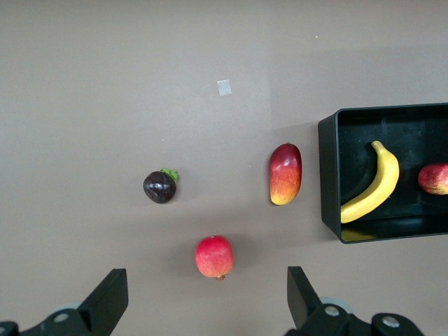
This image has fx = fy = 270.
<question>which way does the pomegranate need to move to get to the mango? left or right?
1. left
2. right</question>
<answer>2. right</answer>
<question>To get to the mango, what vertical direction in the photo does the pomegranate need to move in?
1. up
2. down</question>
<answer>1. up</answer>
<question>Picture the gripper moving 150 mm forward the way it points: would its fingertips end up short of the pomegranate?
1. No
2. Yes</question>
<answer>2. Yes</answer>
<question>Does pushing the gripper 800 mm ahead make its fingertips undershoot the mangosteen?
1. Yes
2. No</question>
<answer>2. No</answer>
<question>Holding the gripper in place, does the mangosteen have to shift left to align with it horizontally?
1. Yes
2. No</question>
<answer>2. No</answer>
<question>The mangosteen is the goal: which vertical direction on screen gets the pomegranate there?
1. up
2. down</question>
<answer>1. up</answer>
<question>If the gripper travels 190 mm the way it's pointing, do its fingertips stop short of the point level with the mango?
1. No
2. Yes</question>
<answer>2. Yes</answer>
